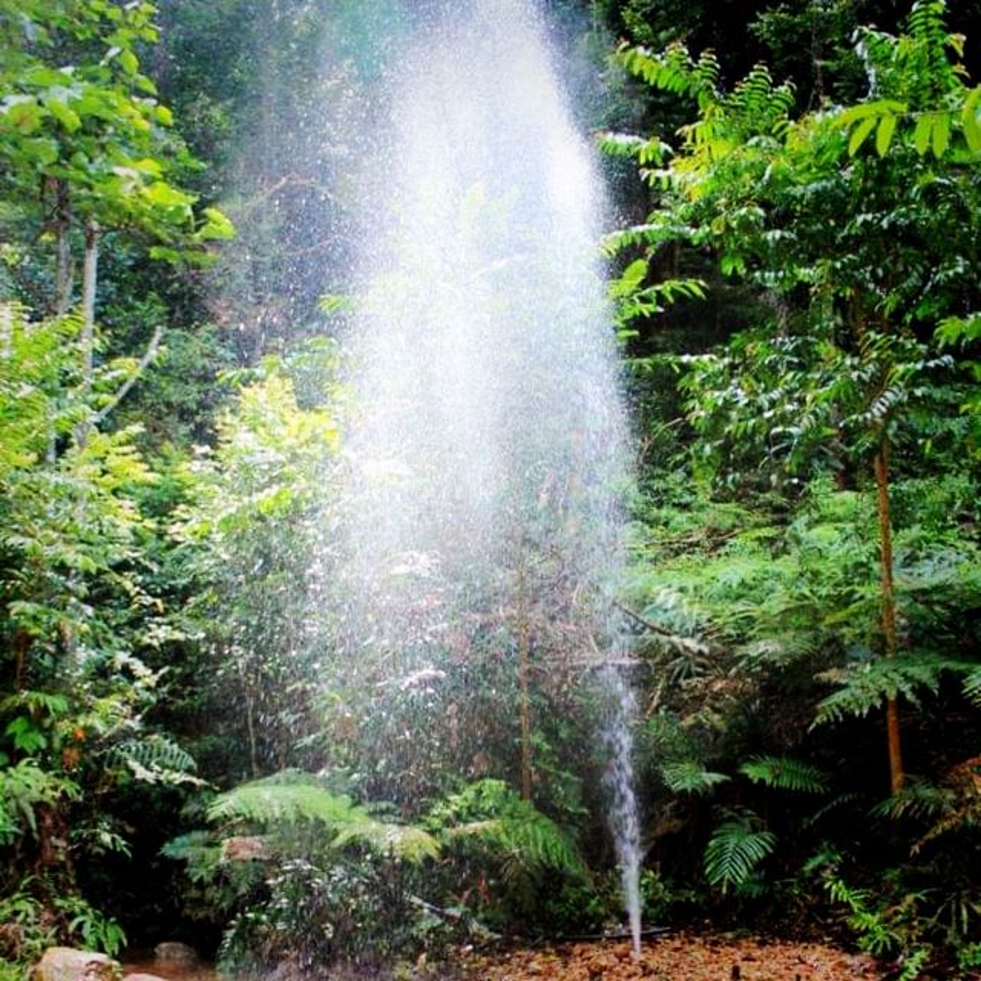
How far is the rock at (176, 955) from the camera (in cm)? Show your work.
Edge pixels: (154, 950), (198, 959)
Real size: about 23.5 cm
Size in the image = sqrt((198 - 154)^2 + (959 - 950)^2) = 45 px
Focal length: about 790 px
Depth = focal length * real size / size in the image = 790 * 23.5 / 45 = 412.6 cm
